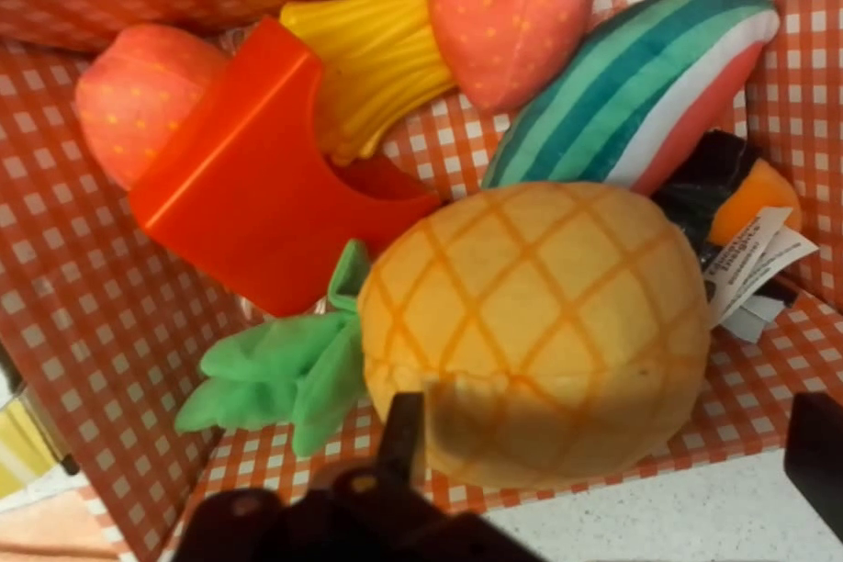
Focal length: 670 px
Please compute the straight-line distance between the pineapple seen at <532, 312> and the watermelon slice seen at <614, 101>. Tell me briefly. About 77 mm.
What width must the gripper clear to close on the pineapple seen at <532, 312>? Tell me briefly. The pineapple seen at <532, 312>: about 90 mm.
Compute the depth of the pineapple seen at <532, 312> in camera coordinates. Tell me briefly. About 153 mm from the camera.
